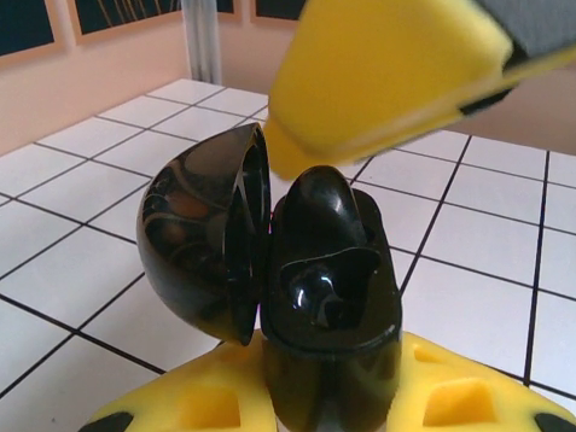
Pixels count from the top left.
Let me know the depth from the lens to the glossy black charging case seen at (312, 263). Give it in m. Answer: 0.071 m
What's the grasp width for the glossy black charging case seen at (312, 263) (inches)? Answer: 1.8 in
